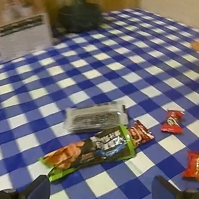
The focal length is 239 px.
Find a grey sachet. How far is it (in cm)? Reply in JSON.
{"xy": [94, 119], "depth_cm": 32.7}
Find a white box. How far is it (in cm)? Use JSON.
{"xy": [20, 16], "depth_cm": 47.9}
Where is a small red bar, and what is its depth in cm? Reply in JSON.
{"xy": [141, 133], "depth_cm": 31.0}
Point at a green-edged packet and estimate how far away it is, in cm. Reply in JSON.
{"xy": [91, 152], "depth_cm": 27.6}
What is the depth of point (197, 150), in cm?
29.6
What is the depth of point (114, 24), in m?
0.670
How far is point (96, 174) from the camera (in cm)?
28.0
